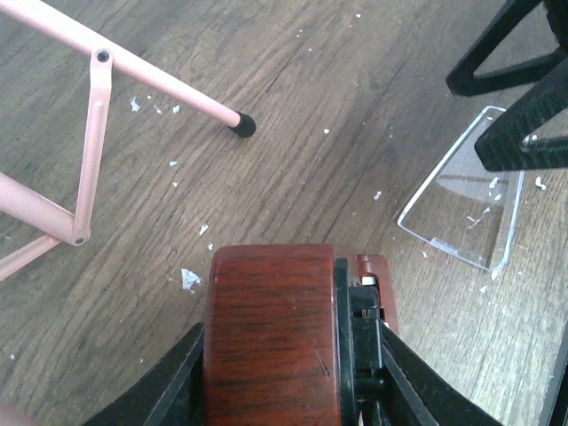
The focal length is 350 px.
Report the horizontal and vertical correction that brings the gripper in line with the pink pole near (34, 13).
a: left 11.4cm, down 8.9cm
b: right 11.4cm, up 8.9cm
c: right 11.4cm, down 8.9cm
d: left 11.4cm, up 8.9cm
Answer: d
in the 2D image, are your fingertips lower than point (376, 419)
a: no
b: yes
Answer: a
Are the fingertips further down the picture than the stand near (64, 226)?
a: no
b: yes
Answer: b
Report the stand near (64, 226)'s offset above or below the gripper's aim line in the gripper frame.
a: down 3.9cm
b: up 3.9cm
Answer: a
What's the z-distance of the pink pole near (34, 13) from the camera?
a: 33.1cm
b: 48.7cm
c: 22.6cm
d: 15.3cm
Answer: d
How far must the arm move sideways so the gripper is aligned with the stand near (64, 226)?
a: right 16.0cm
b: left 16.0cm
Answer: b
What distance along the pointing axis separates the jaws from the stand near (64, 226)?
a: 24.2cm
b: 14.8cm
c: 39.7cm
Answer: b
